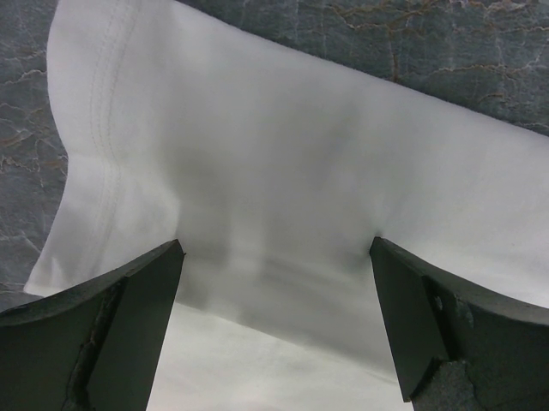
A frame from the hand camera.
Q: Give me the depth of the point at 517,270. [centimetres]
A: 14.3
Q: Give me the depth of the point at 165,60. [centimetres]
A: 13.1
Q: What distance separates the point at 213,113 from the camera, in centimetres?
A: 13.5
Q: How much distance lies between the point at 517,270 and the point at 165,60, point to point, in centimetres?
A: 17.0
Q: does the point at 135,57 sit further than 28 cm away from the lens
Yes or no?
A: no
